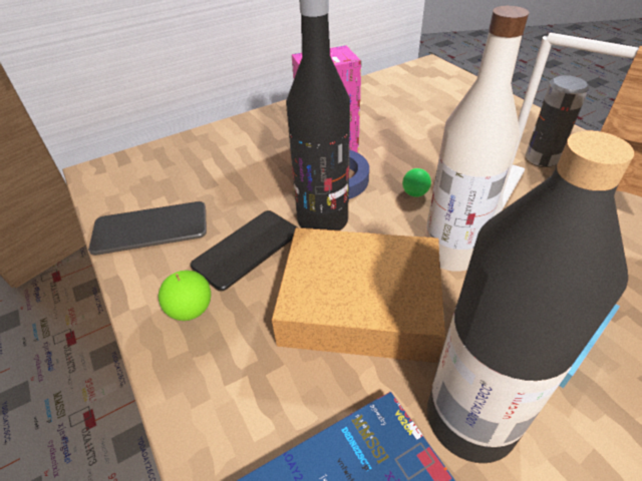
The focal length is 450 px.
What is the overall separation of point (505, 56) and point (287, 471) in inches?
16.35

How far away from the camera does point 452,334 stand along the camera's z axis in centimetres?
34.1

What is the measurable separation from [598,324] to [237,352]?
35.9 cm

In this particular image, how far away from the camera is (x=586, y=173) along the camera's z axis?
22.0 centimetres

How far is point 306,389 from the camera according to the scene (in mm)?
468

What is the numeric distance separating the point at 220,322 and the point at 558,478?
1.233 feet

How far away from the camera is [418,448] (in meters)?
0.395

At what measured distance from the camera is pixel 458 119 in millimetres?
454

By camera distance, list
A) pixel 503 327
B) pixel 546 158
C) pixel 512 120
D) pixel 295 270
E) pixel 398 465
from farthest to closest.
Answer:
1. pixel 546 158
2. pixel 295 270
3. pixel 512 120
4. pixel 398 465
5. pixel 503 327

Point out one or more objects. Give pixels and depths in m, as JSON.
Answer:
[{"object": "ball", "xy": [416, 182], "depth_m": 0.654}, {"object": "can", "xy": [556, 120], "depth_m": 0.666}, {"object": "bottle", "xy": [477, 145], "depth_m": 0.447}, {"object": "phone", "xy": [147, 227], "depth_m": 0.642}]

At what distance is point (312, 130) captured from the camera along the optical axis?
0.514 metres

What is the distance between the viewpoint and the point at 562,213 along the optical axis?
23.5cm

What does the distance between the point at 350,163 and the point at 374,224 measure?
14.0 cm

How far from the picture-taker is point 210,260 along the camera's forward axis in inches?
23.35

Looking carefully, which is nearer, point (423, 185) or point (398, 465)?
point (398, 465)

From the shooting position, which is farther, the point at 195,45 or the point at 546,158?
the point at 195,45

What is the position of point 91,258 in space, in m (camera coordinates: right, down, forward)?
(-0.315, 0.024, 0.615)

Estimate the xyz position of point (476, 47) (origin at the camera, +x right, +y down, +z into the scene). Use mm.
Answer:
(909, -1126, 2604)
